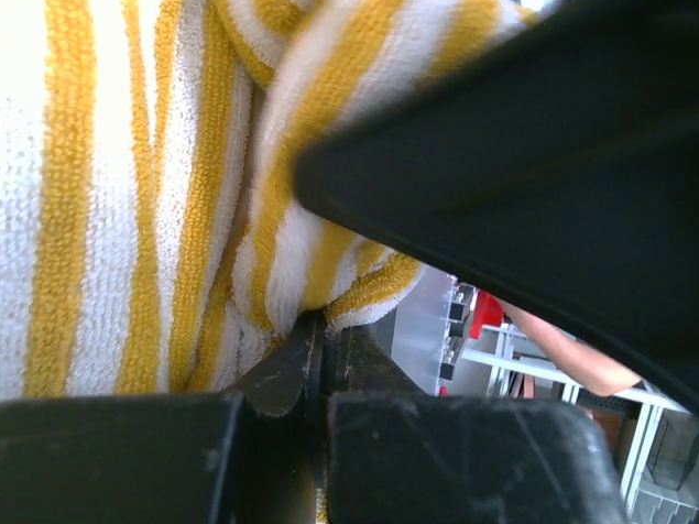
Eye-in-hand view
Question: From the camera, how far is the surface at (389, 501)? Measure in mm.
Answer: About 30 millimetres from the camera.

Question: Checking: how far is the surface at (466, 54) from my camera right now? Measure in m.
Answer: Around 0.090 metres.

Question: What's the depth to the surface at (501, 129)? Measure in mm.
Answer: Depth: 82 millimetres.

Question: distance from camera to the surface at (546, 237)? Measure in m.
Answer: 0.084 metres or so.

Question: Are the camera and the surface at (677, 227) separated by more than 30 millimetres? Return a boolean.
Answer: True

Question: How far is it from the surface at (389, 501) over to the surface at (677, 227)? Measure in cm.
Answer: I get 7.5 centimetres.

